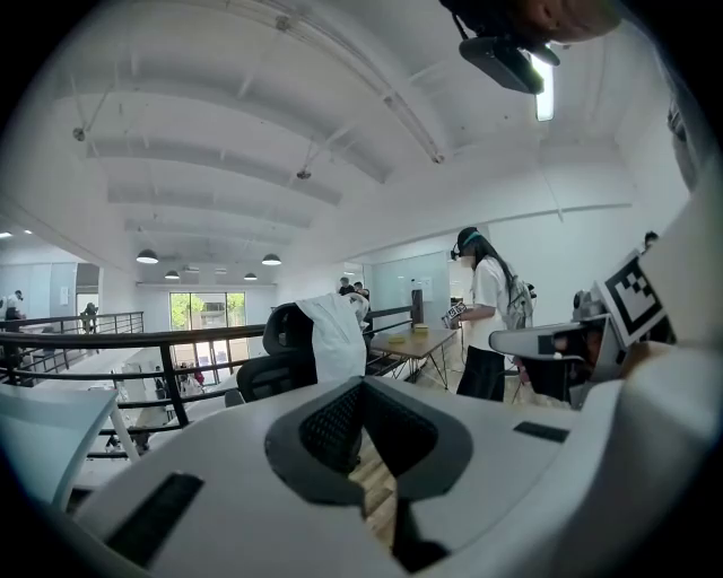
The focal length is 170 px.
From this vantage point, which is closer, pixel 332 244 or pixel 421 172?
pixel 421 172

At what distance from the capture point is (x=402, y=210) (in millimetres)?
3159

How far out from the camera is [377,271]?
18.894 feet

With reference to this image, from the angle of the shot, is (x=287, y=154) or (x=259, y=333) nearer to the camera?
(x=259, y=333)

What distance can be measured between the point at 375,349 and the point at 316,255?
4135mm

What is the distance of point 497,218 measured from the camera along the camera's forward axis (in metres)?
2.02

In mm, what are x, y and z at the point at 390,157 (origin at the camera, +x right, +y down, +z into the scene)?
(565, -2573, 2793)

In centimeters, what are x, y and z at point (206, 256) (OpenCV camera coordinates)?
(-565.0, -121.0, 490.1)

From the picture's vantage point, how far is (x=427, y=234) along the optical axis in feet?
9.29

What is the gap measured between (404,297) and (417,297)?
2.07m

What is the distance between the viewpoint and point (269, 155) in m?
2.47

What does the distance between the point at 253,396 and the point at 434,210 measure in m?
3.31

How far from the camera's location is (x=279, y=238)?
5.51 metres

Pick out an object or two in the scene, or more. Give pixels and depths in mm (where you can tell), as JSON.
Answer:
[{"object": "black railing", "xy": [114, 338]}, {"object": "white garment", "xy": [333, 335], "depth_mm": 441}, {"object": "wooden table", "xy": [425, 338], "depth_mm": 1813}, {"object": "black office chair", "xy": [276, 369], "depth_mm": 471}]

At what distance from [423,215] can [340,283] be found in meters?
2.83

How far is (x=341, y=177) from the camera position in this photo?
338.4 cm

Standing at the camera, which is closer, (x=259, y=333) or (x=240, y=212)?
(x=259, y=333)

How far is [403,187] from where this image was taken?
311.6 centimetres
